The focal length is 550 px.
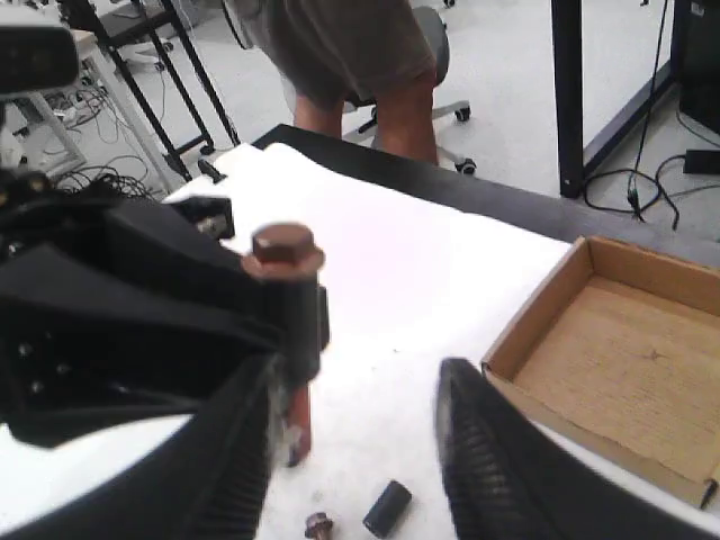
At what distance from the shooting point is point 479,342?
459 mm

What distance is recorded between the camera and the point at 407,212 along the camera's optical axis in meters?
0.61

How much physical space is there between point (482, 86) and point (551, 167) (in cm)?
68.3

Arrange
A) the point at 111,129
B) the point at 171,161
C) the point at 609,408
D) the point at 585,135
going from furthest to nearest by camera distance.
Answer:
the point at 111,129 > the point at 171,161 > the point at 585,135 > the point at 609,408

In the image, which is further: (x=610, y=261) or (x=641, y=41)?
(x=641, y=41)

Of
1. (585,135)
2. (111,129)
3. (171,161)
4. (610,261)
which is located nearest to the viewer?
(610,261)

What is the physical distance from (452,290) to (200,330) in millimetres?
397

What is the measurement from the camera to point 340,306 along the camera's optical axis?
0.53m

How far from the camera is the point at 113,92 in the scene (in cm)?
176.7

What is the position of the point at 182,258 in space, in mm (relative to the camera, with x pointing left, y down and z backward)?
(51, 3, -156)

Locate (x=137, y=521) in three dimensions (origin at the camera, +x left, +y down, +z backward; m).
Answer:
(0.025, 0.031, -0.062)

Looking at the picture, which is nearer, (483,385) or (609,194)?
(483,385)

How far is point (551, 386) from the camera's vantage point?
1.346 feet

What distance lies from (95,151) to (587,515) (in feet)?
9.85

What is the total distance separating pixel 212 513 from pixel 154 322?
0.07 metres

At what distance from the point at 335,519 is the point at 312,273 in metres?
0.31

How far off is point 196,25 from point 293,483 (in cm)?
386.7

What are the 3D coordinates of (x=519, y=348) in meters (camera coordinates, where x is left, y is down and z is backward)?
(-0.120, 0.078, -0.423)

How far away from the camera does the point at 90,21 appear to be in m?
1.75

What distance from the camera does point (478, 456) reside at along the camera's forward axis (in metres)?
0.09

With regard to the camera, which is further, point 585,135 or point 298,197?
point 585,135

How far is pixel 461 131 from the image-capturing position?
2098 millimetres

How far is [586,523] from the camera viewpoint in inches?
2.49
